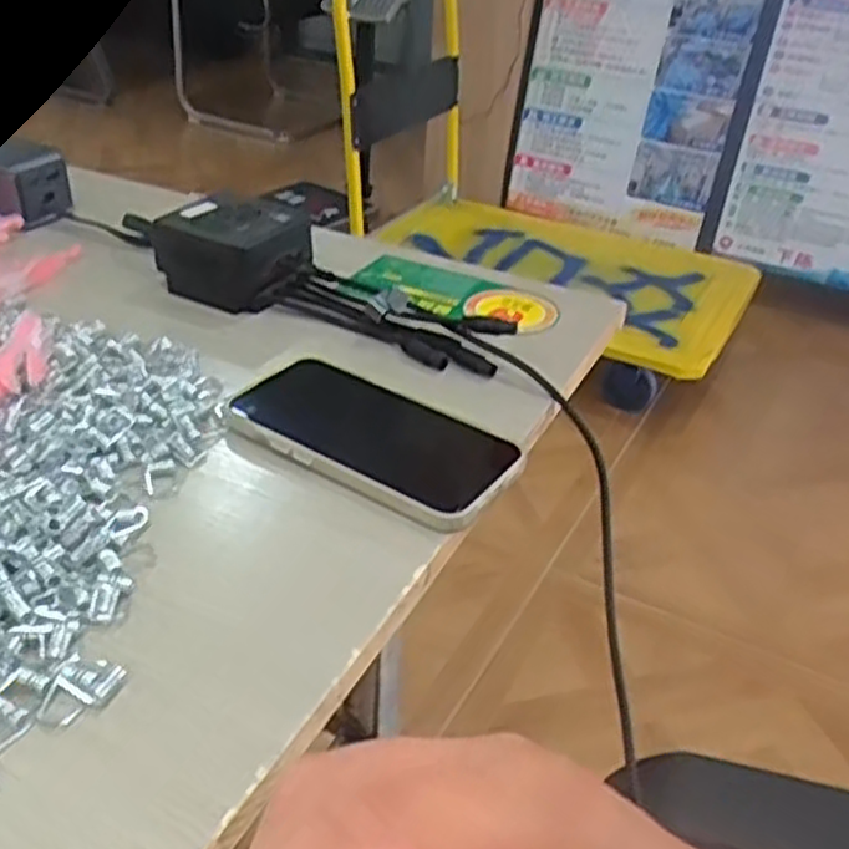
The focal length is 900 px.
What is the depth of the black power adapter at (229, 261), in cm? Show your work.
Edges: (123, 223), (312, 223)
Actual size parallel to the image plane ≈ 12.6 cm
Size in the image = 312 − 123 = 189 px
Distance from the camera = focal length × actual size ÷ size in the image = 900 × 12.6 ÷ 189 = 60.0 cm
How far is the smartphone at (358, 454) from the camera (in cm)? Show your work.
Edges: (247, 389), (492, 498)
Actual size parallel to the image plane ≈ 13.7 cm
Size in the image = √((492 − 247)² + (498 − 389)²) = 268 px
Distance from the camera = focal length × actual size ÷ size in the image = 900 × 13.7 ÷ 268 = 46.0 cm
